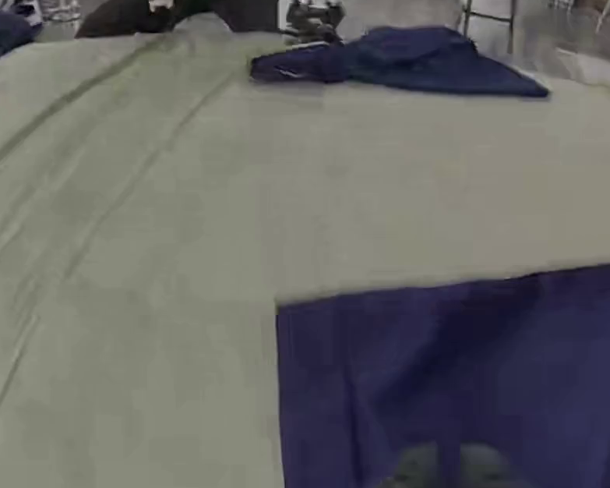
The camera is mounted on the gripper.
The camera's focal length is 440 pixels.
The estimated depth of the spot at pixel 128,374 from the camera is 30.7 cm.
From the viewpoint of this photo, the spot at pixel 407,362 is 29.5 cm away.
The estimated depth of the spot at pixel 163,24 from the camera is 114.7 cm.
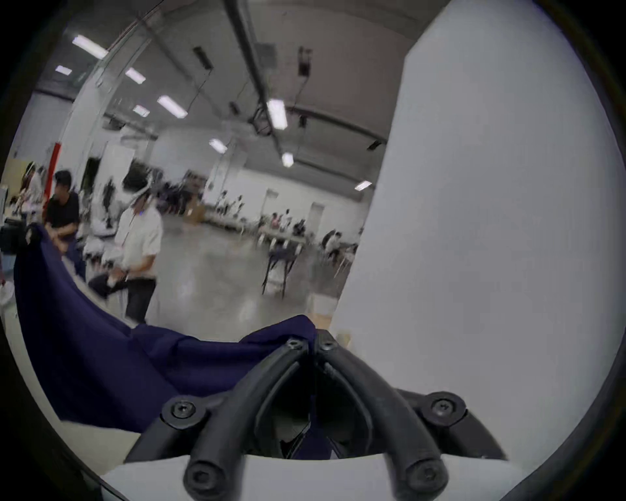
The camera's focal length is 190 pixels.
The estimated depth of the spot at pixel 357,343 from the camera is 78.5 cm.
From the viewpoint of this photo, the spot at pixel 334,243 is 690.9 cm away.
The estimated depth of the spot at pixel 390,242 from the camera is 79.8 cm.
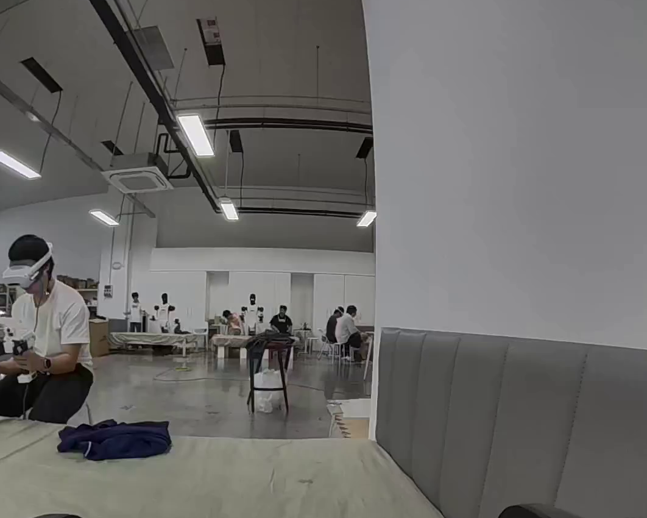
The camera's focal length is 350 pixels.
The estimated depth of the spot at pixel 594,359 from the camera is 32.8 cm.
From the viewpoint of this photo, the spot at pixel 68,487 is 50.1 cm away.
The estimated depth of the spot at pixel 518,491 from the camera is 37.4 cm.
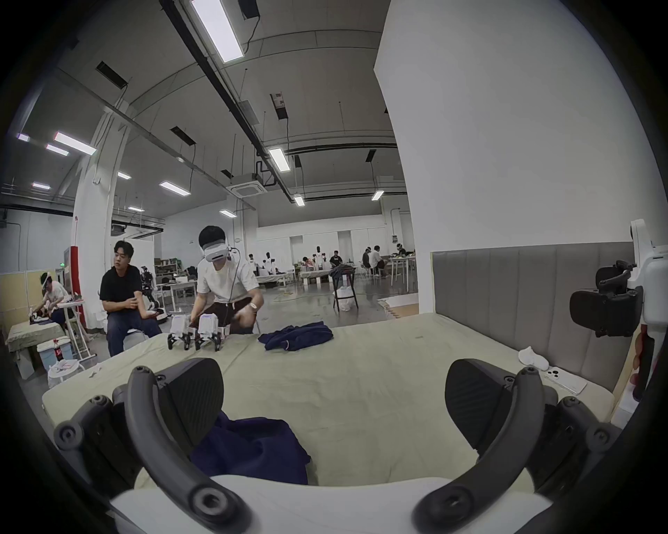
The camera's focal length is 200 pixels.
The estimated depth of the spot at pixel 476,148 from the camera is 68.3 cm.
From the viewpoint of this photo, the spot at pixel 241,126 is 292.5 cm away.
The estimated depth of the spot at pixel 319,359 from the camera is 73.8 cm.
